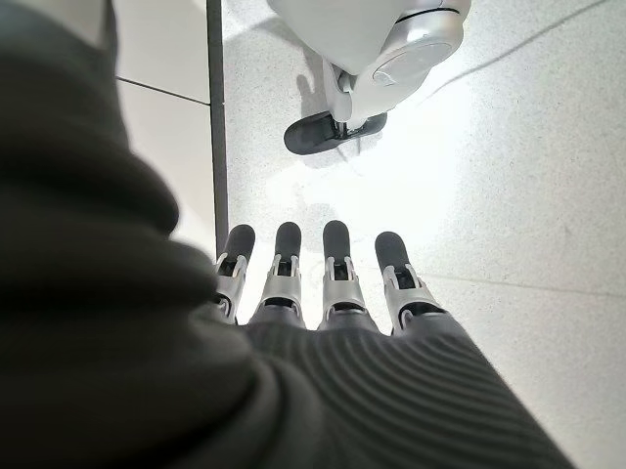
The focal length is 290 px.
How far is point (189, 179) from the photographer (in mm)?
451

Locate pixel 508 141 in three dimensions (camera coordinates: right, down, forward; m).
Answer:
(0.339, -0.147, 0.448)

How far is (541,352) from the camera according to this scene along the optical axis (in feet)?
1.643

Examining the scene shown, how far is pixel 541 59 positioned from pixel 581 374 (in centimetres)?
51.8

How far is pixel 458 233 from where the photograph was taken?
501 millimetres

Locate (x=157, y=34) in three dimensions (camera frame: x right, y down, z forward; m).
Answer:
(-0.163, -0.253, 0.364)

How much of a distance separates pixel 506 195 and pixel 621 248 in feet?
0.602

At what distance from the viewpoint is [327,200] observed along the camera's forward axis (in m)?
0.549

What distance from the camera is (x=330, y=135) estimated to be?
507 millimetres

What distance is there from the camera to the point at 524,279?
48.9cm

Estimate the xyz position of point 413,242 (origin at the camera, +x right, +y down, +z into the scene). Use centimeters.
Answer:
(22.8, 1.2, 53.1)

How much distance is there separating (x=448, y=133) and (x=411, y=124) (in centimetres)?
5.9

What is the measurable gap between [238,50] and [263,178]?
0.746 ft

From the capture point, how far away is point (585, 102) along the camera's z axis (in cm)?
40.5

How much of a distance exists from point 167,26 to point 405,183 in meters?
0.422

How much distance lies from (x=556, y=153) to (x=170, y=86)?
0.567 metres

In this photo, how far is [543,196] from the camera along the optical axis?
0.450m

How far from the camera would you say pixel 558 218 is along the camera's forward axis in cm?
45.0
